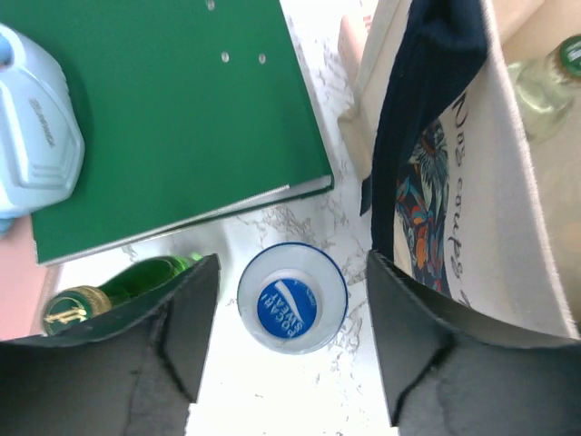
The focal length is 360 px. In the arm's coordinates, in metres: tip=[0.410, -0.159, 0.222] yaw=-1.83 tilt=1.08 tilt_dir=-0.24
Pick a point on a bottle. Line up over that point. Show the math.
Bottle: pixel (547, 82)
Where the gripper would land: (291, 263)
Offset right in the picture ≈ 0.150 m
Offset up in the picture ≈ 0.109 m
Picture right, in the arm's axes = (cos(yaw), sin(yaw)) = (cos(-1.83), sin(-1.83)) = (-0.256, -0.967)
Picture up, in the arm's axes = (-sin(yaw), cos(yaw)) = (0.967, -0.256)
Move = offset right × picture right + offset up × picture up = 0.150 × (-0.256, -0.967) + 0.109 × (0.967, -0.256) = (0.067, -0.173) m
Target = tip + move = (0.410, -0.159) + (0.067, -0.173) = (0.477, -0.332) m
Length of the move = √(0.067² + (-0.173)²) = 0.186 m
Already lined up (within 0.02 m)? 0.186 ≥ 0.02, so no
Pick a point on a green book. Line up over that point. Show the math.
Green book: pixel (191, 99)
Where the gripper would land: (291, 263)
Offset right in the picture ≈ -0.097 m
Offset up in the picture ≈ 0.158 m
Picture right, in the arm's axes = (cos(yaw), sin(yaw)) = (cos(-1.83), sin(-1.83)) = (-0.256, -0.967)
Picture up, in the arm's axes = (-sin(yaw), cos(yaw)) = (0.967, -0.256)
Move = offset right × picture right + offset up × picture up = -0.097 × (-0.256, -0.967) + 0.158 × (0.967, -0.256) = (0.178, 0.053) m
Target = tip + move = (0.410, -0.159) + (0.178, 0.053) = (0.588, -0.106) m
Length of the move = √(0.178² + 0.053²) = 0.186 m
Already lined up (within 0.02 m)? 0.186 ≥ 0.02, so no
